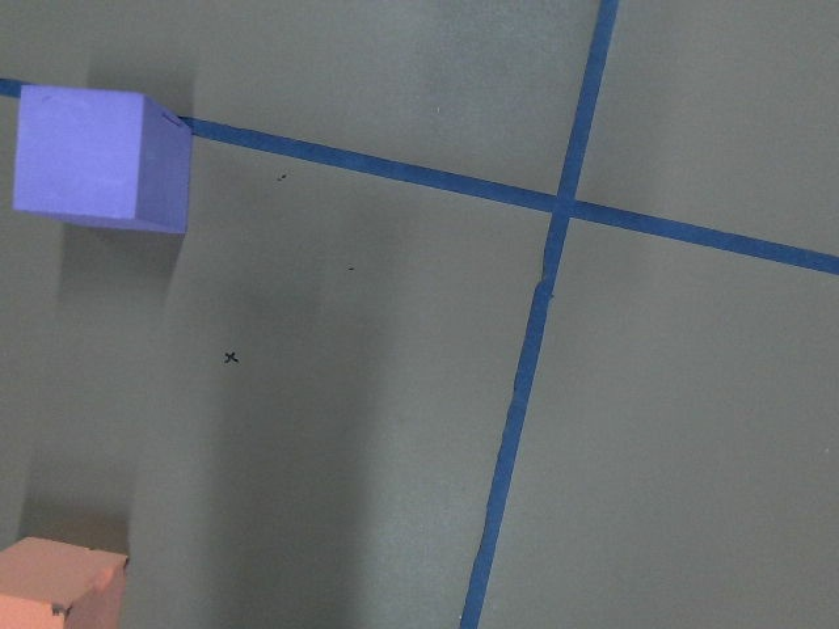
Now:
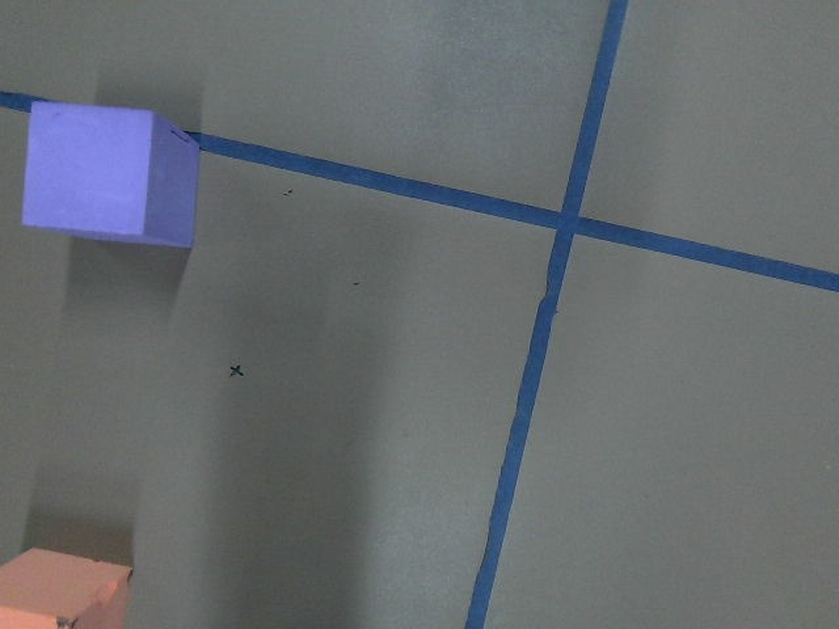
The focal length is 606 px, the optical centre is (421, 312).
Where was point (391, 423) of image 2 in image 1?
[387, 410]
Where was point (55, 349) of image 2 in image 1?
[49, 337]
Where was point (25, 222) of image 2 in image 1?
[16, 207]
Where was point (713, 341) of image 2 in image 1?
[711, 324]
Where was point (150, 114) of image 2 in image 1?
[140, 97]
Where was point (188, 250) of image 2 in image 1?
[181, 236]
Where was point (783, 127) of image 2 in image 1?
[780, 108]
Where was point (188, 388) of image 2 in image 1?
[182, 375]
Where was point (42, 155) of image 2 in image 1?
[32, 139]
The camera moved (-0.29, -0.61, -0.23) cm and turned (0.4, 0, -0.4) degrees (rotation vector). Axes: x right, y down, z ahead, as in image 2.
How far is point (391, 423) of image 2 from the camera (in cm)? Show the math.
In image 1: (387, 410)
Lens distortion: small
With the camera's turn undone = (387, 410) rotated by (-0.4, 0, 0.4) degrees = (386, 414)
Shift in y = 414 - 423 = -9 px, too small to triangulate
Depth by eye ≈ 34.8 cm
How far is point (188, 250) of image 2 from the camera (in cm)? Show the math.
In image 1: (181, 236)
Lens distortion: small
With the camera's turn undone = (181, 236) rotated by (-0.4, 0, 0.4) degrees = (182, 239)
Shift in y = 239 - 250 = -11 px
Pixels from centre = 239 - 312 = -73 px
Depth = (focal length * move down - pixels from centre * move ahead) / shift = (606 * (-0.61) - (-73) * (-0.23)) / (-11) = (-369.66 - 16.79) / (-11) = -386.45 / (-11) = 35.1 cm
